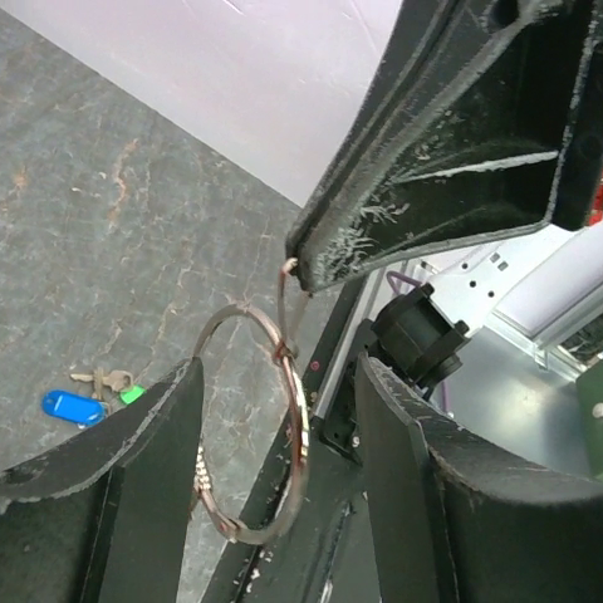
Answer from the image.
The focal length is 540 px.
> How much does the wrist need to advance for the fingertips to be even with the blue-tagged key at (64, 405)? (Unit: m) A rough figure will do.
0.14m
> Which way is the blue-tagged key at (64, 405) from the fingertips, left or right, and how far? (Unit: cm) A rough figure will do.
Left: 18cm
